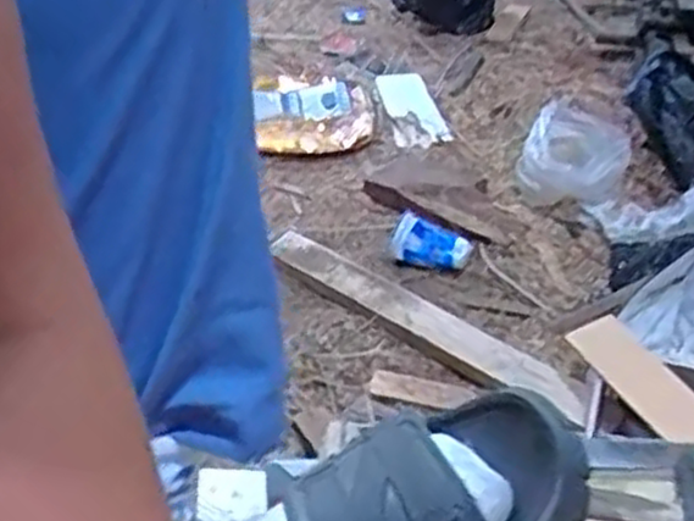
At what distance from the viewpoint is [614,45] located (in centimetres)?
146.2

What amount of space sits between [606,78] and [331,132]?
47.2cm

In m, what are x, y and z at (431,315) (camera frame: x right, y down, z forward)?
(0.097, 0.063, 1.026)

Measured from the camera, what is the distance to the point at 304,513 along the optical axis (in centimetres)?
44.1

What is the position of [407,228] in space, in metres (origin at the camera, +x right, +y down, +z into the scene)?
(0.077, -0.041, 1.121)

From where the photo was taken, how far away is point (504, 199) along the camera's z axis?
1.224m

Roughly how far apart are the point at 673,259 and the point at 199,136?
791 mm

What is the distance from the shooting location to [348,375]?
97.4cm

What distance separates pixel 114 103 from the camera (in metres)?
0.360

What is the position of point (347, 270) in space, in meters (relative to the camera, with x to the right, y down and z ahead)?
(-0.001, 0.012, 1.083)

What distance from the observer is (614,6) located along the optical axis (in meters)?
1.528

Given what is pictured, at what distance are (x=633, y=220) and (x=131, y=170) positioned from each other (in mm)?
838

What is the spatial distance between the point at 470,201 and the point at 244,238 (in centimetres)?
81.6

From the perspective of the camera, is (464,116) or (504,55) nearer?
(464,116)

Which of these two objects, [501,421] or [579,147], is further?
[579,147]

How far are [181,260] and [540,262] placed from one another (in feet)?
2.628

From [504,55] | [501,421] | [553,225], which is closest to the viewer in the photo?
[501,421]

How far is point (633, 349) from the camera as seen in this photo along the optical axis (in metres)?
0.897

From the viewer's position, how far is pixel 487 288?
42.91 inches

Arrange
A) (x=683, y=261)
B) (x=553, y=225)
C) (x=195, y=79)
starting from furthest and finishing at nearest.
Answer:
(x=553, y=225)
(x=683, y=261)
(x=195, y=79)

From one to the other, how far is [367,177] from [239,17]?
88.2 centimetres

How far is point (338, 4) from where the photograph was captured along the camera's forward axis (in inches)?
70.44

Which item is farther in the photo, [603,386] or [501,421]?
[603,386]
